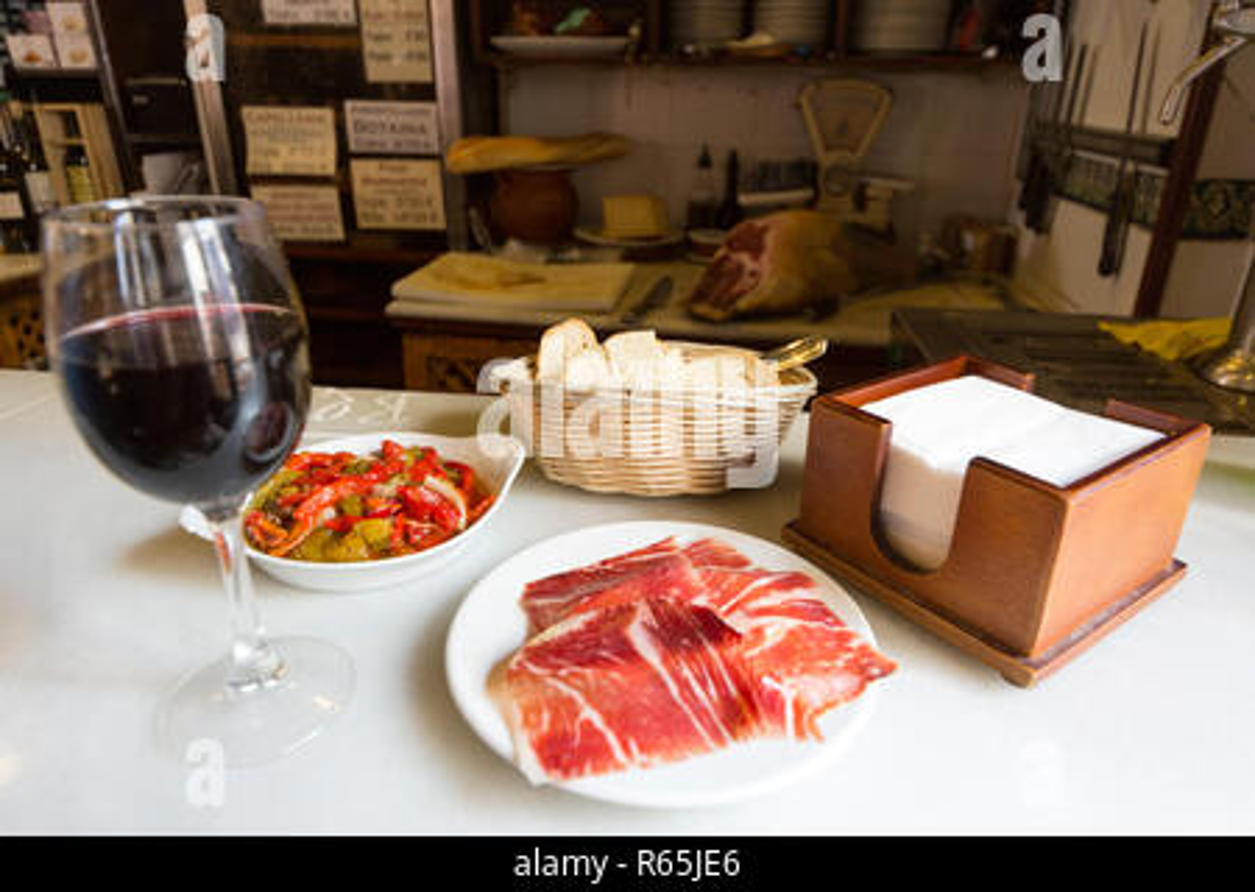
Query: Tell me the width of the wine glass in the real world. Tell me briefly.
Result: Probably around 3 inches.
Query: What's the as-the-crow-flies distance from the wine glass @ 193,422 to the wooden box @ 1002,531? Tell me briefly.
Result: It comes to 13 inches.
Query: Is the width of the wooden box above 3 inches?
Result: yes
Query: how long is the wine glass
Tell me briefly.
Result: 8 inches end to end.
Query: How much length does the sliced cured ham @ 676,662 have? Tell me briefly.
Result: It's 6 inches long.
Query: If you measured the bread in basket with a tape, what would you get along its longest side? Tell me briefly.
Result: Looks like 7 inches.
